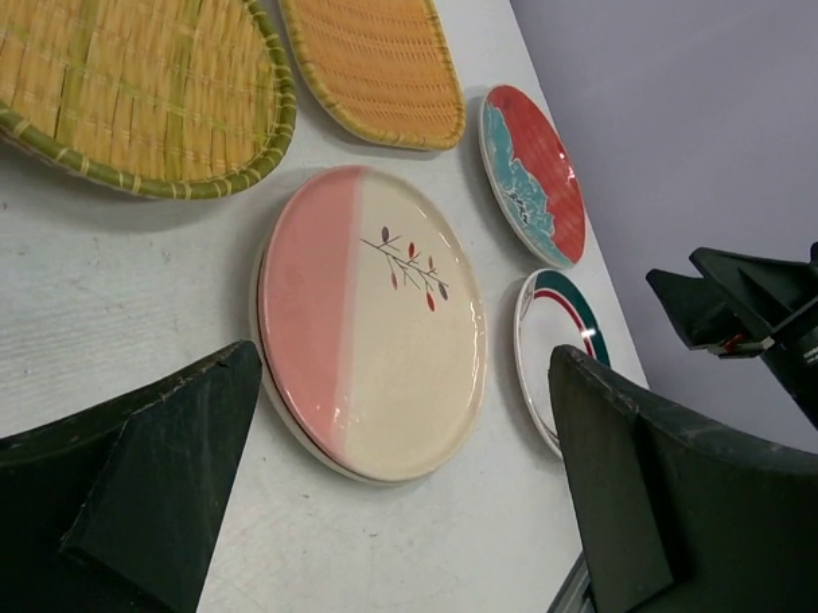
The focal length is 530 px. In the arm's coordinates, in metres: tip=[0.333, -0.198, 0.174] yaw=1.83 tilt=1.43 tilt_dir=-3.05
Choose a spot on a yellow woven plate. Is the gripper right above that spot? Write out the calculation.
Yellow woven plate: at (144, 75)
Going straight down, the gripper lands at: (151, 431)
Offset right in the picture ≈ -0.055 m
Offset up in the picture ≈ 0.165 m
Picture right, in the arm's axes = (cos(yaw), sin(yaw)) = (cos(1.83), sin(1.83)) = (-0.256, 0.967)
Picture up, in the arm's axes = (-sin(yaw), cos(yaw)) = (-0.967, -0.256)
Move = offset right * picture right + offset up * picture up = -0.055 * (-0.256, 0.967) + 0.165 * (-0.967, -0.256) = (-0.145, -0.095) m
New position = tip + move = (0.333, -0.198) + (-0.145, -0.095) = (0.188, -0.293) m
Length of the move = sqrt((-0.145)^2 + (-0.095)^2) = 0.173 m
Lined up (within 0.02 m)? 0.173 >= 0.02, so no
